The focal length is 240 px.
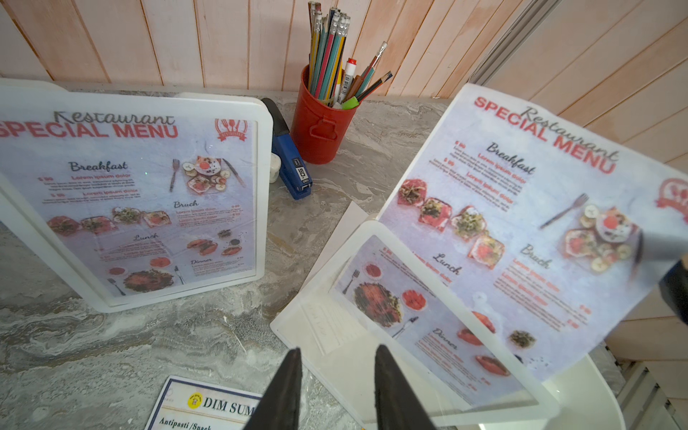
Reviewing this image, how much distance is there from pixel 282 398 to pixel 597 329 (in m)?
0.189

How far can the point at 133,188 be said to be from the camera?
0.548 feet

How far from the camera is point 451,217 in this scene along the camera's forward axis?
0.509ft

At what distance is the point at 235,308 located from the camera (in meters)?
0.293

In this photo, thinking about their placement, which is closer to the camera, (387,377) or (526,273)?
(387,377)

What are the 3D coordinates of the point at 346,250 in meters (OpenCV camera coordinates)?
(0.006, 0.021, 0.176)

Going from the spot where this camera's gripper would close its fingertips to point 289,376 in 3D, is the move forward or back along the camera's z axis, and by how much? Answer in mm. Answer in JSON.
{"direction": "back", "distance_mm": 18}

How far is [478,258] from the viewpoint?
0.491ft

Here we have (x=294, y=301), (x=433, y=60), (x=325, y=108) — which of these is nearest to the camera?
(x=294, y=301)

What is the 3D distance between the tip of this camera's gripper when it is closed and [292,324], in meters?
0.181

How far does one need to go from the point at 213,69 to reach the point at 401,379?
0.497m

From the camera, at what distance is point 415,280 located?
0.162m

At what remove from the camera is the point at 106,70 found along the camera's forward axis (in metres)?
0.351

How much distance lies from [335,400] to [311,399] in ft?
0.095

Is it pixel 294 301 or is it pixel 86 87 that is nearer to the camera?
pixel 294 301

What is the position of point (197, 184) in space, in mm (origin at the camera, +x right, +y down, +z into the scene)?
(-106, -25, 183)

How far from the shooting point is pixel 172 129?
150mm

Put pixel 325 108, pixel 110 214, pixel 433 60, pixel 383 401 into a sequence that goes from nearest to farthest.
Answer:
pixel 383 401 < pixel 110 214 < pixel 325 108 < pixel 433 60

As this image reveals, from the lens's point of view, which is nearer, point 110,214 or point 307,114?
point 110,214

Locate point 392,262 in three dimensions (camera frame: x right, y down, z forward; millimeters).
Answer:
(37, 27, 165)

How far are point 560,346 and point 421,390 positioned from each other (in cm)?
10.4

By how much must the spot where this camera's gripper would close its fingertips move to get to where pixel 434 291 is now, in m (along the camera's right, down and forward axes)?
(0.062, -0.007, 0.060)

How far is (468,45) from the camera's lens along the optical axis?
57.7 cm

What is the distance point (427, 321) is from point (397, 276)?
0.036m

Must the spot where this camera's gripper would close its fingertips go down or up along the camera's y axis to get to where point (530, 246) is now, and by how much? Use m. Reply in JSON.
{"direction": "up", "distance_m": 0.036}

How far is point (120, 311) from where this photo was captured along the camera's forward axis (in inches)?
10.08
